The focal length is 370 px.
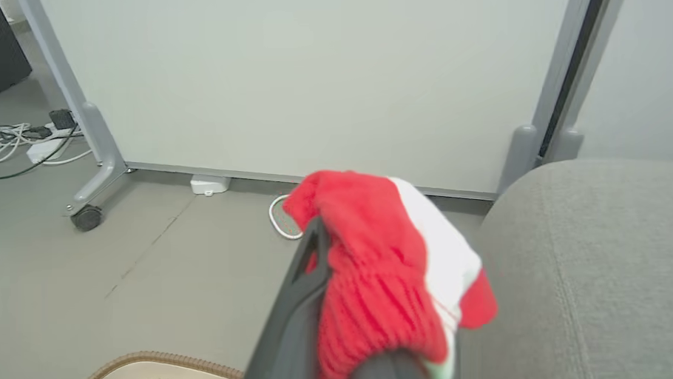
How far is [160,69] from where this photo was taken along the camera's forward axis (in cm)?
76.2

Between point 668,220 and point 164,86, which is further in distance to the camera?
point 164,86

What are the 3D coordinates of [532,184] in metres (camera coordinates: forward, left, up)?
(0.394, -0.214, 0.005)

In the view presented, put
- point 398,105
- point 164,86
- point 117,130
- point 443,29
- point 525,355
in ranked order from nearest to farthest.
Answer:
1. point 525,355
2. point 443,29
3. point 398,105
4. point 164,86
5. point 117,130

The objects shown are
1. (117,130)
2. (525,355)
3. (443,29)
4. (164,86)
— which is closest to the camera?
(525,355)

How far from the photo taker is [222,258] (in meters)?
0.767

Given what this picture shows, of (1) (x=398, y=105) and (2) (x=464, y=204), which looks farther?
(2) (x=464, y=204)

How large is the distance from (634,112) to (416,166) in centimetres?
38.5

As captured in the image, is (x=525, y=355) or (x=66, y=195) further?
(x=66, y=195)

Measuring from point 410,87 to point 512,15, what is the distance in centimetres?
19.2

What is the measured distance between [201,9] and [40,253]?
653mm

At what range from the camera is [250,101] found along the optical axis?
0.761 m

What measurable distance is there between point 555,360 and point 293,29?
2.033 feet

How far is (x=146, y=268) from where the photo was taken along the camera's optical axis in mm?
752

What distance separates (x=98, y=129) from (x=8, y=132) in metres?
0.699

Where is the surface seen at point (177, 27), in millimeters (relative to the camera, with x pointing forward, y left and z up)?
(698, 303, 307)

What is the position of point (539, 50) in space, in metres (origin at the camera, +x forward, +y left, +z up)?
(0.586, -0.327, 0.224)

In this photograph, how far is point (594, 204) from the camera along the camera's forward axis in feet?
1.052

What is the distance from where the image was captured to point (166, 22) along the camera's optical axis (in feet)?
2.283

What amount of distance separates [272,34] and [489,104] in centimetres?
41.1

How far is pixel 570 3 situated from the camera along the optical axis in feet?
1.766

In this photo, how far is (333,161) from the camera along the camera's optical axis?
2.638 ft

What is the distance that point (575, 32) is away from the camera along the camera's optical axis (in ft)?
1.837
